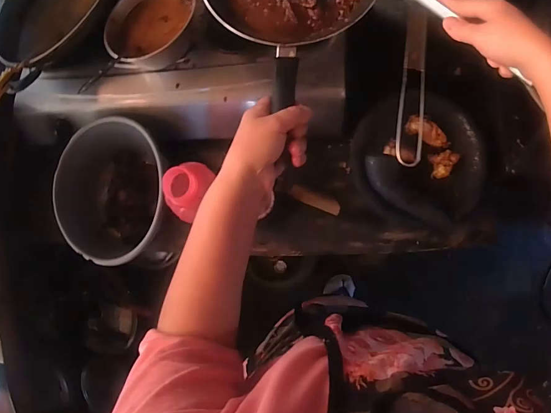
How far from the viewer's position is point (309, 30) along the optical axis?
0.463m

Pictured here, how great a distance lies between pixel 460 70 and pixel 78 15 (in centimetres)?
77.4

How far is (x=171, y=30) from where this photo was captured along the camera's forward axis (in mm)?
570

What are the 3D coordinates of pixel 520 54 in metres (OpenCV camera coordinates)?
(0.204, -0.130, 0.259)

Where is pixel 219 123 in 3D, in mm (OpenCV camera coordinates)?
(-95, -131, 619)

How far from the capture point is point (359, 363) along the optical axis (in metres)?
0.305

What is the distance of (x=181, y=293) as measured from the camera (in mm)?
374

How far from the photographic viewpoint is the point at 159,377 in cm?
29.2

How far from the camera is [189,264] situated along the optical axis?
0.374 m

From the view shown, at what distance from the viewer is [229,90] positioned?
612mm

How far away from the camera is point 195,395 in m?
0.268

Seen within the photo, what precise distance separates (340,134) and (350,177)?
3.00 inches

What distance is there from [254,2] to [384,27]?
24.1 centimetres

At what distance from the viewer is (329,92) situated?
59.4cm

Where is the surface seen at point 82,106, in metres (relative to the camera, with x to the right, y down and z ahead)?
(-0.387, -0.169, 0.660)
